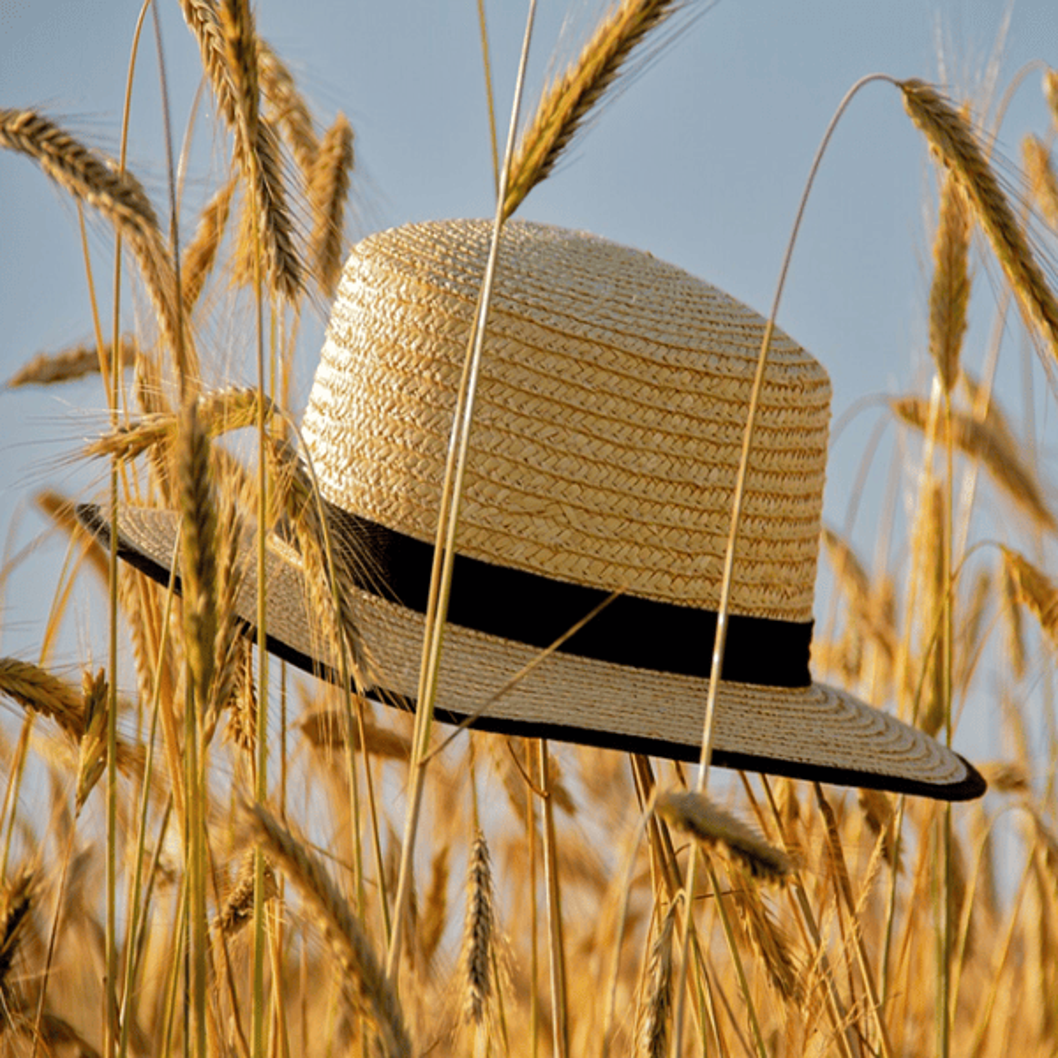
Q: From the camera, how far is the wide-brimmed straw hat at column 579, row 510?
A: 28.8 in
